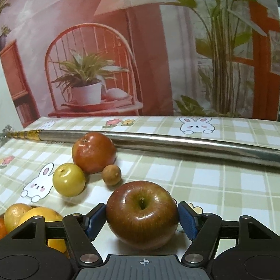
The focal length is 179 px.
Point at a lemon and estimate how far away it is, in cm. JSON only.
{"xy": [17, 213], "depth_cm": 16.5}
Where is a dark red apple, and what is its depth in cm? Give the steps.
Position in the image: (142, 215)
Opposite edges: (106, 215), (178, 215)
Span in pixels = 178 - 106 = 72 px
Actual span: about 5.3 cm
Depth = focal length * actual span / span in pixels = 179 * 5.3 / 72 = 13.2 cm
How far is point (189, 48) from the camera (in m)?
0.475
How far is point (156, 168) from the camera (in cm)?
27.1
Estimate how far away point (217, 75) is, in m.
0.506
